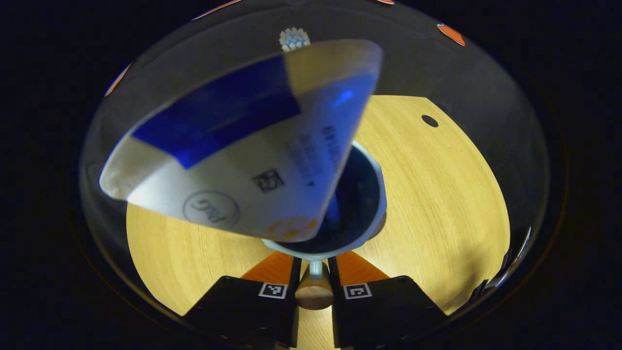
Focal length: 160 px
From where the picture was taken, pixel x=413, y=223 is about 23.6cm away.
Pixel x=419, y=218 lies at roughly 23.7cm from the camera.
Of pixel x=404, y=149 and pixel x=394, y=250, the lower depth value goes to pixel x=394, y=250.
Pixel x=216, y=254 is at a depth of 23.4cm.
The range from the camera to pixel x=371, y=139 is 34.1cm.
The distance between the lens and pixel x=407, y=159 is 30.3cm.
